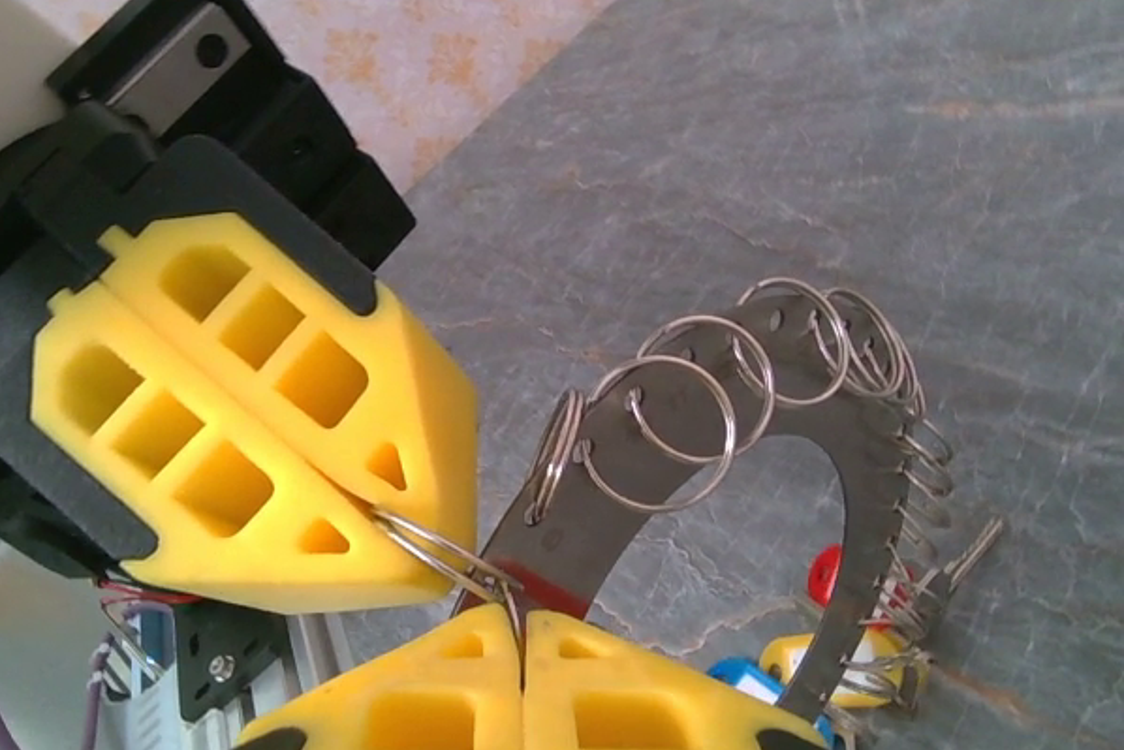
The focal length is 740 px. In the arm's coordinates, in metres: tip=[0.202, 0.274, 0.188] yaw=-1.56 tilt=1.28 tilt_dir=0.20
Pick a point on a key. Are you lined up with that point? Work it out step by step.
Key: at (938, 585)
Going straight down, the gripper lands: below the image
Gap right in the image ≈ 0.045 m
Gap up in the image ≈ 0.073 m
Image right, in the arm's axes = (cos(yaw), sin(yaw)) = (cos(-1.56), sin(-1.56)) = (0.011, -1.000)
Image up, in the arm's axes = (-sin(yaw), cos(yaw)) = (1.000, 0.011)
Move = gap right · image right + gap up · image up = 0.045 · (0.011, -1.000) + 0.073 · (1.000, 0.011) = (0.073, -0.044) m
New position = tip + move = (0.202, 0.274) + (0.073, -0.044) = (0.275, 0.230) m
Distance to move = √(0.073² + (-0.044)²) = 0.085 m
Lined up (within 0.02 m)? 0.085 ≥ 0.02, so no
